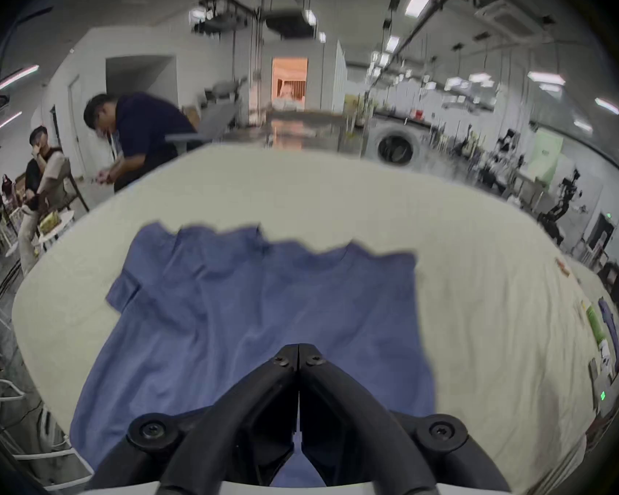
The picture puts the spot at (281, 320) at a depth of 25.1 centimeters.
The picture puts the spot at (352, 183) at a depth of 63.8 centimeters.
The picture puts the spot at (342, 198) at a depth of 53.8 centimeters.
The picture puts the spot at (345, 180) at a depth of 65.7 centimeters.
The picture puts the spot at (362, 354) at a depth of 22.4 centimeters.
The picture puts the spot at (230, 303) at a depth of 26.0 centimeters.
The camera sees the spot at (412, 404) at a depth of 17.5 centimeters.
